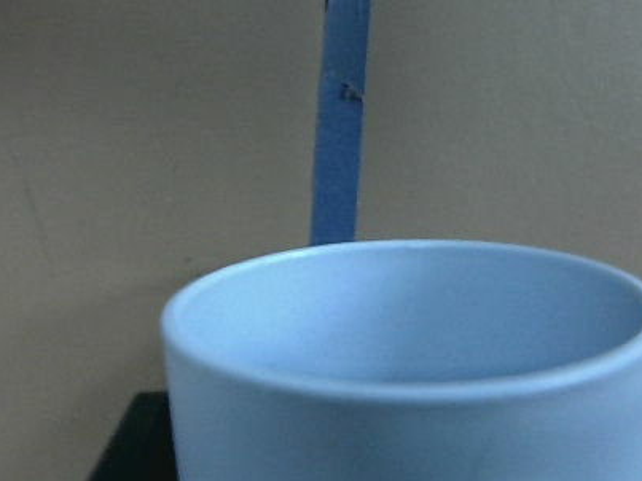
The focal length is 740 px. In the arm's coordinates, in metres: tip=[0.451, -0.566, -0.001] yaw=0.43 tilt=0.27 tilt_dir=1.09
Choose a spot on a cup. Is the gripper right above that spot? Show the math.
Cup: at (461, 426)
Going straight down, the gripper lands at: (380, 402)
Error right in the image ≈ -0.006 m (measured parallel to the ground, though from here the point appears right of the landing spot)
Error up in the image ≈ 0.015 m (measured parallel to the ground, though from here the point appears below the landing spot)
Image right, in the arm's axes = (cos(yaw), sin(yaw)) = (cos(0.43), sin(0.43)) = (0.909, 0.417)
Image up, in the arm's axes = (-sin(yaw), cos(yaw)) = (-0.417, 0.909)
Move = error right × image right + error up × image up = -0.006 × (0.909, 0.417) + 0.015 × (-0.417, 0.909) = (-0.012, 0.011) m
New position = tip + move = (0.451, -0.566) + (-0.012, 0.011) = (0.439, -0.555) m
Length of the move = √((-0.012)² + 0.011²) = 0.016 m
Lined up (within 0.02 m)? 0.016 < 0.02, so yes
